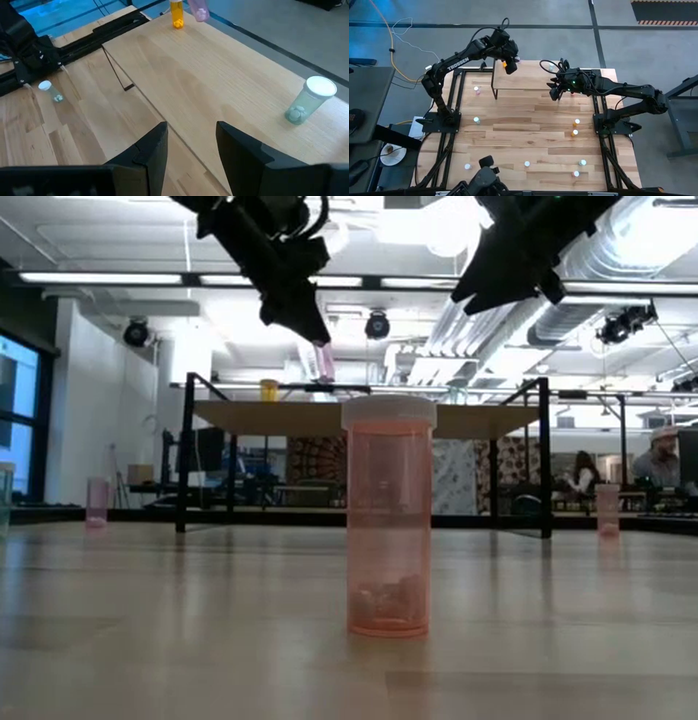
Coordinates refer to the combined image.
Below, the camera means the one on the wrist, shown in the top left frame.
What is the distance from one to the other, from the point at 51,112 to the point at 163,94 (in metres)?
0.358

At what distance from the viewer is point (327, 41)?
1.724 metres

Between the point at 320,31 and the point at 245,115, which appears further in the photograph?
the point at 320,31

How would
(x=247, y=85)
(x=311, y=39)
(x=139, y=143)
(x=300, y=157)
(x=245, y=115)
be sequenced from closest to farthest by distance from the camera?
(x=139, y=143)
(x=300, y=157)
(x=245, y=115)
(x=247, y=85)
(x=311, y=39)

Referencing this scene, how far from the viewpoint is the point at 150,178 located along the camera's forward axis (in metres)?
0.065

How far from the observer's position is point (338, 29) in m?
1.810

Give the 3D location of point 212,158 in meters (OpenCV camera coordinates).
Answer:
(0.039, 0.068, 0.201)

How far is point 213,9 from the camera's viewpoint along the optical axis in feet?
7.356

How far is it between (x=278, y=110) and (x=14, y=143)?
1.782 ft

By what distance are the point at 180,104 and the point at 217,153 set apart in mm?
82

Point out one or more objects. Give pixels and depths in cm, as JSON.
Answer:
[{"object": "orange bottle", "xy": [177, 13], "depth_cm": 34.2}]

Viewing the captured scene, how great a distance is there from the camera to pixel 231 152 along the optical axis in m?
0.082

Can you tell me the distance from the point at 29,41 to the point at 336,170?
0.640m

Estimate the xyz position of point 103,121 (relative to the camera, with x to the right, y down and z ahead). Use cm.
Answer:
(-17.6, 5.3, 41.7)

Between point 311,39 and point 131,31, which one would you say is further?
point 311,39

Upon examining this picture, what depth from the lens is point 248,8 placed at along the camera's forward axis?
2.177 metres

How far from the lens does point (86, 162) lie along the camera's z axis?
36.1 cm

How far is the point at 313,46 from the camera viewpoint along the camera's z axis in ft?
5.548
